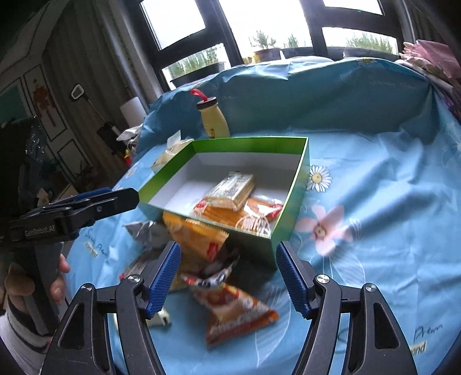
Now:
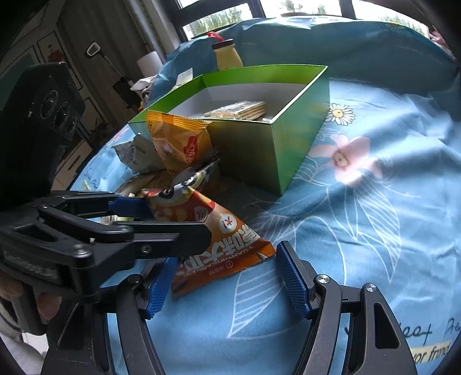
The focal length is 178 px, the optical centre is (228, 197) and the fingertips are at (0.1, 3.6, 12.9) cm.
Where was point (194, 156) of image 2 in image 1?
[216, 256]
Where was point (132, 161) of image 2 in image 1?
[148, 242]
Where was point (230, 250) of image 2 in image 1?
[249, 318]
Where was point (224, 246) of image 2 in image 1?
[245, 316]
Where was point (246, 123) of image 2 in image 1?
[252, 235]
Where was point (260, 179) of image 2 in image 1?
[260, 260]
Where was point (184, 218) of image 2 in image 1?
[217, 299]
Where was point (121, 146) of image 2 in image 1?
[133, 227]
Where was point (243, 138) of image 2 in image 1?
[248, 240]
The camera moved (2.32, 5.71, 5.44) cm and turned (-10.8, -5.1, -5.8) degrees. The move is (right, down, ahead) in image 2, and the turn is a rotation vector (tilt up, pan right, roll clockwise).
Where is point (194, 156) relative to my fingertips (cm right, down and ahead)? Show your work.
In image 1: (216, 256)
Lens distortion: small
With the camera's turn undone = (216, 256) rotated by (10.8, 5.1, 5.8) degrees = (228, 220)
Disparity in y = 220 - 156 = 64 px
Pixels from centre = 220 - 197 = 23 px
Depth = (focal length · move down - pixels from centre · move ahead) / disparity = (178 · 5.71 - 23 · 5.44) / 64 = (1016.38 - 125.12) / 64 = 891.26 / 64 = 13.9 cm
Right of the camera = (x - centre x) · depth / focal length = (194 - 228) · 13.9 / 178 = -2.7 cm
Down from the camera = (y - centre y) · depth / focal length = (156 - 197) · 13.9 / 178 = -3.2 cm
Offset = (right, down, depth) - fingertips = (-2.7, -3.2, 13.9) - (0.1, 3.6, 12.9) = (-2.8, -6.8, 1.0) cm
Between the fingers? no
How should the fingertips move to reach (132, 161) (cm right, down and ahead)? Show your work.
In image 1: (148, 242)
Lens distortion: too large to triangulate
Estimated depth ≈ 20.9 cm
Right of the camera ≈ -12.7 cm
Down from the camera ≈ -4.8 cm
Offset = (right, down, depth) - fingertips = (-12.7, -4.8, 20.9) - (0.1, 3.6, 12.9) = (-12.8, -8.4, 8.0) cm
Between the fingers? no
